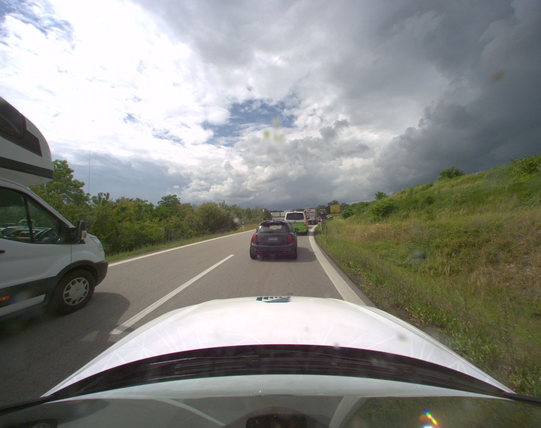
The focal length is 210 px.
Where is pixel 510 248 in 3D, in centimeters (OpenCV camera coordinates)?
(651, 92, 572)

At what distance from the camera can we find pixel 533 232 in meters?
5.79

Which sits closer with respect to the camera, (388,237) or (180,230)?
(388,237)

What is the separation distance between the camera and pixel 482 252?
6.01 m

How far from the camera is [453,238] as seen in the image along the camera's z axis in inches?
296

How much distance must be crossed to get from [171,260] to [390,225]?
12.6 meters

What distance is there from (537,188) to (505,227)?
9542 mm

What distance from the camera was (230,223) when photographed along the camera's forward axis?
101 feet

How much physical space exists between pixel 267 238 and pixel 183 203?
65065 mm

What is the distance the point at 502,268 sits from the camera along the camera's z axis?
5.49 metres

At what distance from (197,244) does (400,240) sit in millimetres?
10899

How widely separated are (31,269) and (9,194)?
40.0 inches

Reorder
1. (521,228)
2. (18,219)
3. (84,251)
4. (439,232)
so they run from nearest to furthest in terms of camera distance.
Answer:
(18,219), (84,251), (521,228), (439,232)

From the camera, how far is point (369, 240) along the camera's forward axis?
1146 cm

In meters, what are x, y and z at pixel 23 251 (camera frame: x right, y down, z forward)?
(-3.33, 0.49, 2.82)

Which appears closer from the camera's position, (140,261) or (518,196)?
(140,261)

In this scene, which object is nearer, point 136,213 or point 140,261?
point 140,261

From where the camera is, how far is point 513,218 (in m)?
6.42

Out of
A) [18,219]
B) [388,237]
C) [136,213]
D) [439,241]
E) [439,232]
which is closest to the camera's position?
[18,219]

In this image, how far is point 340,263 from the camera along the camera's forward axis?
689 cm

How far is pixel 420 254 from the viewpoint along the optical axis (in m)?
7.60

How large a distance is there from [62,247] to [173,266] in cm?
366

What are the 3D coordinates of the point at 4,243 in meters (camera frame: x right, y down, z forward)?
(-3.51, 0.38, 2.76)
